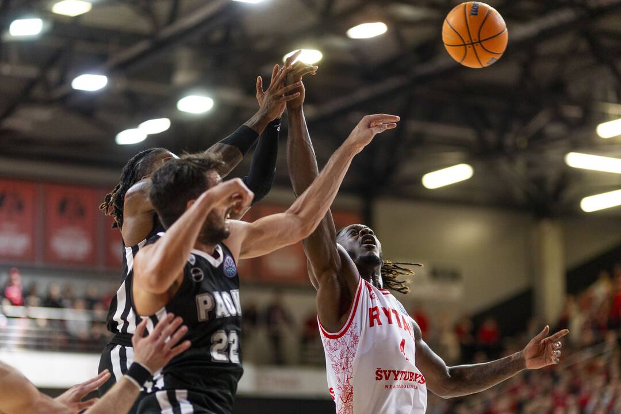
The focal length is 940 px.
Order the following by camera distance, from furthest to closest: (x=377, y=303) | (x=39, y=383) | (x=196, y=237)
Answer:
(x=39, y=383)
(x=377, y=303)
(x=196, y=237)

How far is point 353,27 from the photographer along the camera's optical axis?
16.2m

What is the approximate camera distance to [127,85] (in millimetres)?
21250

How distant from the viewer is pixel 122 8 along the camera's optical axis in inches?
730

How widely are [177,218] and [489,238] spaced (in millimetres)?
25087

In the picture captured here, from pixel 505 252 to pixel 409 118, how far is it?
7783mm

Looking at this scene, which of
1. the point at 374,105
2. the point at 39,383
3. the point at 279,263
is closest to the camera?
the point at 39,383

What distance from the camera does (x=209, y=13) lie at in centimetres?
1622

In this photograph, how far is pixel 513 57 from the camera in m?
20.0

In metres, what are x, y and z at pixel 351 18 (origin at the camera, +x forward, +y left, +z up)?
(17.61, -0.77, 3.54)

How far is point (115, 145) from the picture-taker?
23.1 metres

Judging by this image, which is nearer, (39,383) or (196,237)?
(196,237)

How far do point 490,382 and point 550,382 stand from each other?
44.2 feet

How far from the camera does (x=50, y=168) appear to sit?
2255 centimetres

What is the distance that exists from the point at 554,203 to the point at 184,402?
25532mm

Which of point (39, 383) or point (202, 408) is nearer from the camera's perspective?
point (202, 408)

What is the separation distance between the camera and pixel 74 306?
63.5 ft

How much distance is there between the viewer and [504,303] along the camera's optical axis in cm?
2800

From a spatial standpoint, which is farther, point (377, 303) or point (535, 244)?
point (535, 244)

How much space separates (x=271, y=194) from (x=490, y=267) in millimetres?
7712

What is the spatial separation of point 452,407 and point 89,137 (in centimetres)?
1081

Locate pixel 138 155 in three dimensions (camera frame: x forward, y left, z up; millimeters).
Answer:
(5207, 955, 286)

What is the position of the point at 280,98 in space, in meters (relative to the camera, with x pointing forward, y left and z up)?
(5.29, 0.17, 0.61)
